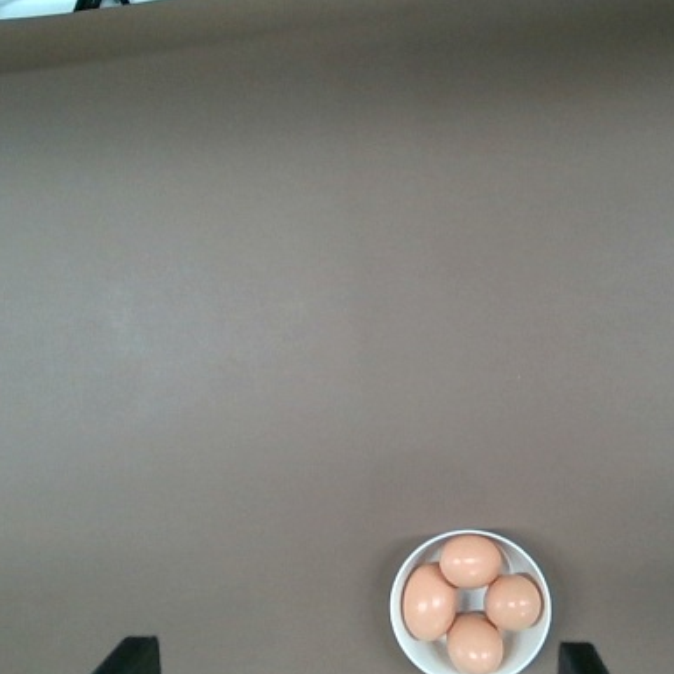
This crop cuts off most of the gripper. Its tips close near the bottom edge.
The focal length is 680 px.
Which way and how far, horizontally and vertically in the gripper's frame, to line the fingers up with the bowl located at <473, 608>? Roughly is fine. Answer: 6 cm to the right and 14 cm down
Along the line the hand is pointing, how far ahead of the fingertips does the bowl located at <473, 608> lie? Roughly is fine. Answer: approximately 35 cm
